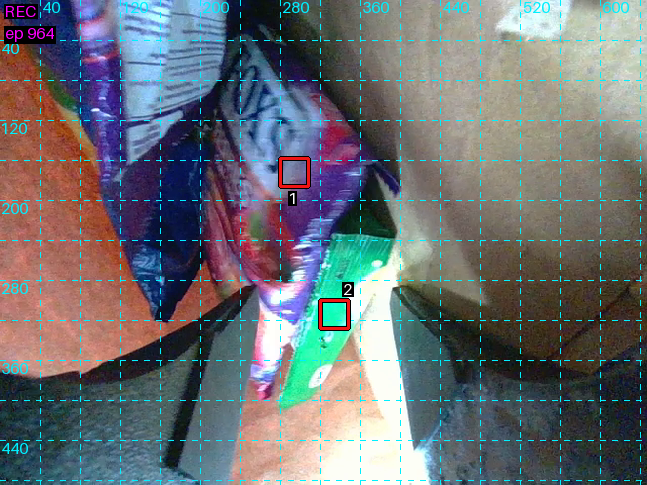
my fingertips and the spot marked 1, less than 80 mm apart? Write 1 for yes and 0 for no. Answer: 1
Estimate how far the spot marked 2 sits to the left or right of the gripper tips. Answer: right by 4 mm
